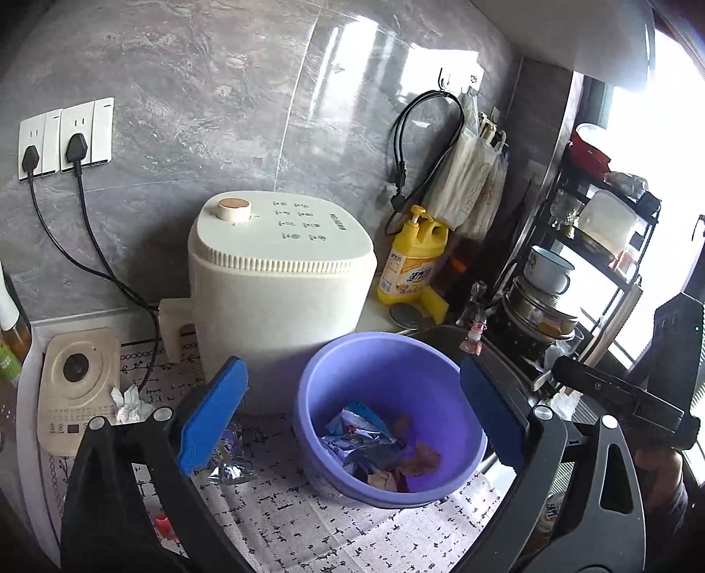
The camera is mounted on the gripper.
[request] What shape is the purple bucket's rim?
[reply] Round
[request] What is the depth value of pixel [244, 466], in inches?
[reply] around 9.8 inches
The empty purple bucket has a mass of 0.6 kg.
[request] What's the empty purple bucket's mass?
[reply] The empty purple bucket has a mass of 0.6 kg.
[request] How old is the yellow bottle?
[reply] I can't tell its age from the photo.
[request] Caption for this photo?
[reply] Robot gripper at a kitchen counter
